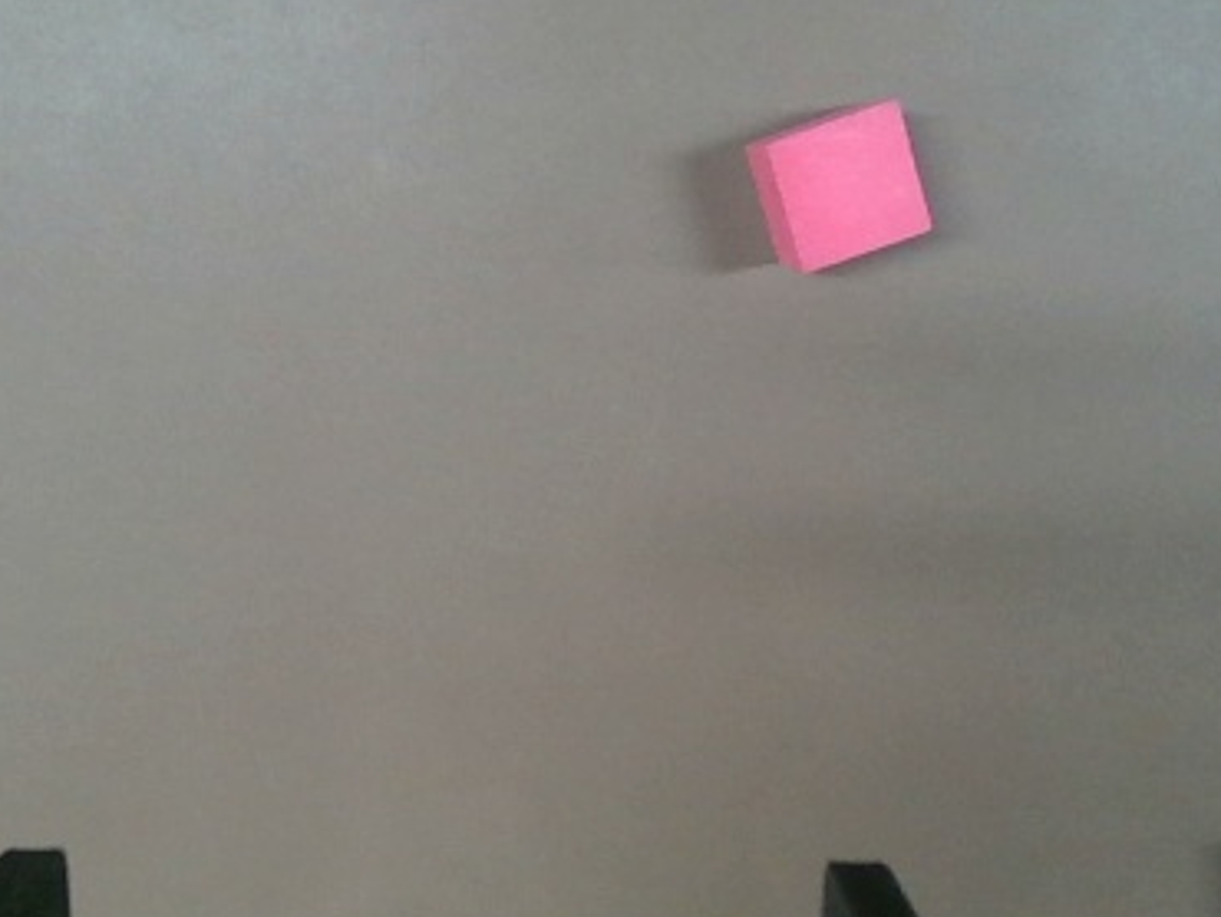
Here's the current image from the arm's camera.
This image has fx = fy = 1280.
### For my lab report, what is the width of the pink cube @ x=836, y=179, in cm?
I'd put it at 6.4 cm.

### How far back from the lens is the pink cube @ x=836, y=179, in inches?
Looks like 21.8 in.

